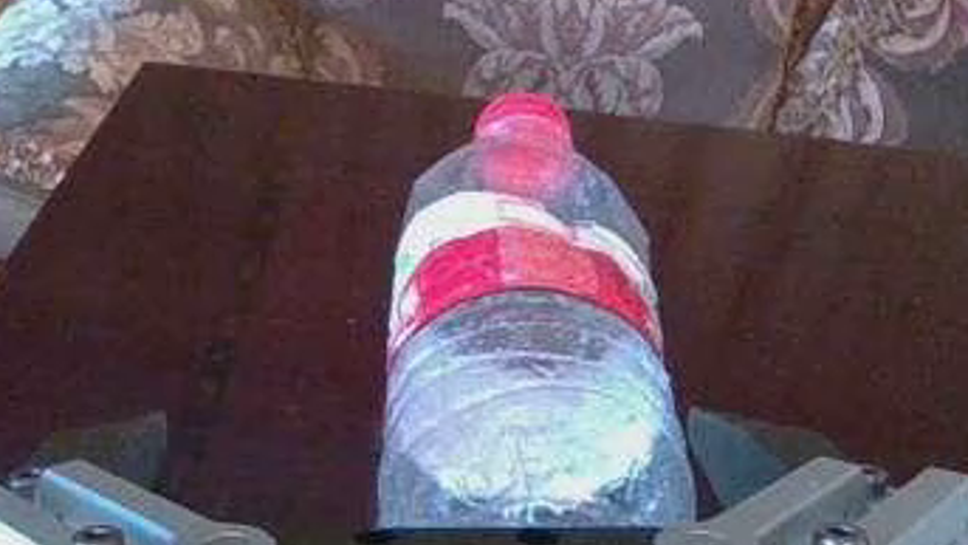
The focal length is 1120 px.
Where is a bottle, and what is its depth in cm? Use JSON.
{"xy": [529, 416], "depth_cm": 21.1}
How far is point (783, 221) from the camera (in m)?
0.41
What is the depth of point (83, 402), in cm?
29.5
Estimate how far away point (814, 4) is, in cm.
141.8
